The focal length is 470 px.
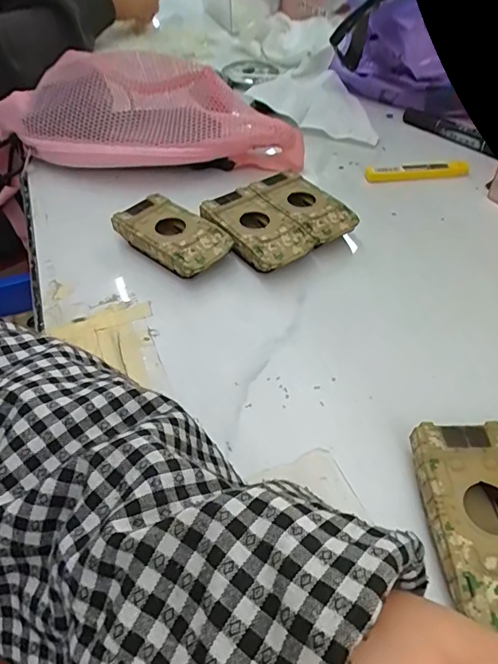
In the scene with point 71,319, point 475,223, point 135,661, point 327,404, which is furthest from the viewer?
point 475,223

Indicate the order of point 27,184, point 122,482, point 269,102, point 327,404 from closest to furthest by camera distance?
point 122,482 < point 327,404 < point 27,184 < point 269,102

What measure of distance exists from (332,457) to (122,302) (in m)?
0.189

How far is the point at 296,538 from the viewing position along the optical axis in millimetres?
130

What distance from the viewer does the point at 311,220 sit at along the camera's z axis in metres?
0.381

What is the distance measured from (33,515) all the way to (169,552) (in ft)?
0.207

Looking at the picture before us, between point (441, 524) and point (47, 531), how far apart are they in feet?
0.559

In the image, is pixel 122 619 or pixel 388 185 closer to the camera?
pixel 122 619

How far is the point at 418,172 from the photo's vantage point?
0.463 meters

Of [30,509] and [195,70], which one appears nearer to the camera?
[30,509]

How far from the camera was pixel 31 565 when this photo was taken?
176 millimetres

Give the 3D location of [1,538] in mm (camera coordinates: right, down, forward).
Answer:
(-89, 74, 169)

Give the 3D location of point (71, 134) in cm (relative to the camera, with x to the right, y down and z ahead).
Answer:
(-17.0, -18.9, 45.0)

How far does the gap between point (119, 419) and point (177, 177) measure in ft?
1.065

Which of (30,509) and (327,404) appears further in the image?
(327,404)

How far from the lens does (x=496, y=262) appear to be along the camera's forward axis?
384 mm

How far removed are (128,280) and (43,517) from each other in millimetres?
220

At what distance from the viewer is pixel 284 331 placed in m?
0.330

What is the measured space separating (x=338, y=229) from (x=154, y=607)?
1.020 feet

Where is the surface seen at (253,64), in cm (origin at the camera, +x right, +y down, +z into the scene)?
(0.6, -37.1, 65.2)

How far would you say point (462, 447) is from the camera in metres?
0.242

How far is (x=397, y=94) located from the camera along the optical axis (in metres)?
0.569

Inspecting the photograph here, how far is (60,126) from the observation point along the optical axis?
0.445 meters
